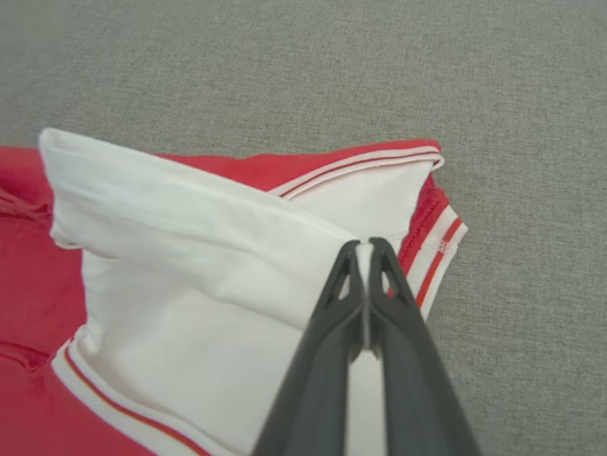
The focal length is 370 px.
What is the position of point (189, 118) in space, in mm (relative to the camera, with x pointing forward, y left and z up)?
(227, 66, 64)

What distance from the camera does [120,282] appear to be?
0.549ft

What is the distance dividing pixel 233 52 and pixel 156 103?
0.191 feet

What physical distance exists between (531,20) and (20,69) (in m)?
0.346

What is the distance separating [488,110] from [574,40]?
3.61 inches

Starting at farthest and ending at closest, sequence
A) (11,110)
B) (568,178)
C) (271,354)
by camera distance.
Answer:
(11,110) → (568,178) → (271,354)

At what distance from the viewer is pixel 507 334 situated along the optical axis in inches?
6.33

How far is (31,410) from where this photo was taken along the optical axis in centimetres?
17.7

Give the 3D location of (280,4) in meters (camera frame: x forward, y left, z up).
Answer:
(0.261, 0.016, 0.157)

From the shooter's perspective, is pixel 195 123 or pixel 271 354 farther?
pixel 195 123

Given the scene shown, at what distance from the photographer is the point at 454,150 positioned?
0.647 ft

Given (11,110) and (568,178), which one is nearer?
(568,178)

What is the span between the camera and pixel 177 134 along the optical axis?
0.223 metres

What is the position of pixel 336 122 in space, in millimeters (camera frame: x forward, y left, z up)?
(213, -19, 60)

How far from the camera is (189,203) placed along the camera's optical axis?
129 mm

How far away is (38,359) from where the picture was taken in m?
0.185

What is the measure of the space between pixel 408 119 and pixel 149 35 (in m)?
0.185

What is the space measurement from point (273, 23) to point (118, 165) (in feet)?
0.569

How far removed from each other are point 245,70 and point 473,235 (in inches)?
6.62

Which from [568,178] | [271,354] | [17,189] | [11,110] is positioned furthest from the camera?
[11,110]

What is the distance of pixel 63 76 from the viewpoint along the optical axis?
0.254 meters

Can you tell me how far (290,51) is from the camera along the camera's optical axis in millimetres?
238
